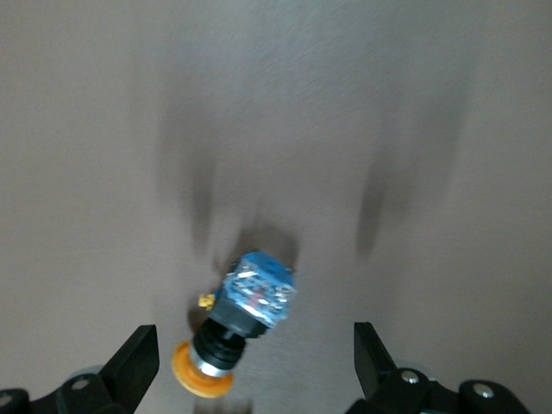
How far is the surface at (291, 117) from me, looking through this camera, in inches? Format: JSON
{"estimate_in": 6.9}

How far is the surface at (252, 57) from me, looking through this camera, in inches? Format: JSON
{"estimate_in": 6.7}

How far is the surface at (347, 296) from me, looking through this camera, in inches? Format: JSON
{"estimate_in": 7.7}

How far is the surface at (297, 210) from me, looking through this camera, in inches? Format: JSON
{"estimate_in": 7.3}

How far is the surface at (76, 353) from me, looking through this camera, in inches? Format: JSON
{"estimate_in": 8.5}

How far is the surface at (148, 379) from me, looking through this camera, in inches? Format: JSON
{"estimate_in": 5.5}

